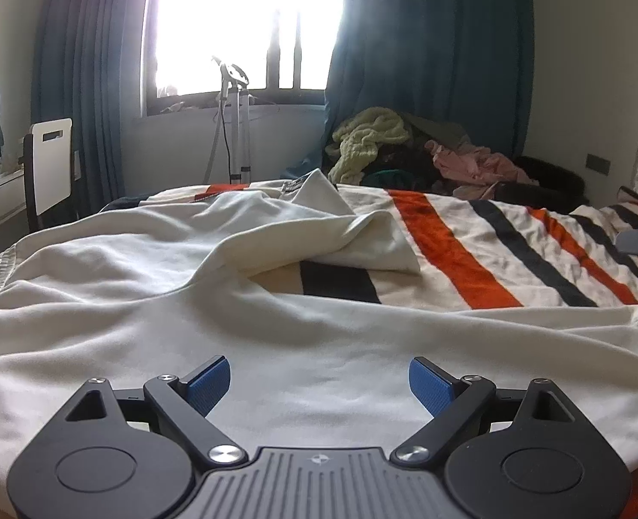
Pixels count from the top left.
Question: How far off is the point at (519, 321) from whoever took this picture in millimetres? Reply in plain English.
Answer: I'd estimate 309 mm.

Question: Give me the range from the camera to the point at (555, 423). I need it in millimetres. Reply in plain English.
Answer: Estimated at 57 mm.

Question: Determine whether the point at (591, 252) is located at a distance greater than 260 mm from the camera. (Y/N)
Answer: Y

